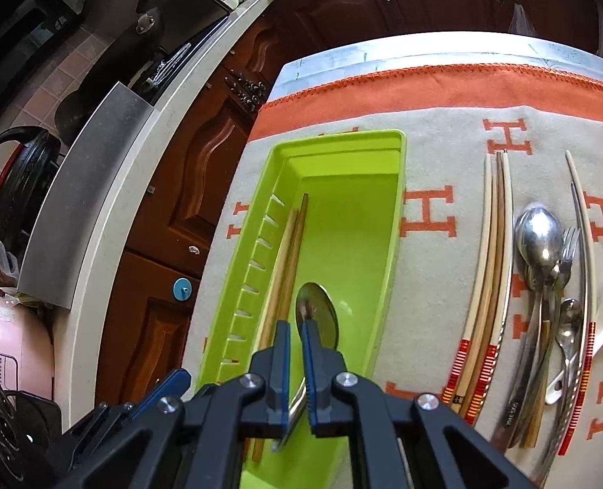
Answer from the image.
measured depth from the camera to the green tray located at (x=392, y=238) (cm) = 14.4
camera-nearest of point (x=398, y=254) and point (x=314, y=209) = point (x=398, y=254)
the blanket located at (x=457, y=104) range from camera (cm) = 20.7
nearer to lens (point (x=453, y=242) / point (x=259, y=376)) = point (x=259, y=376)
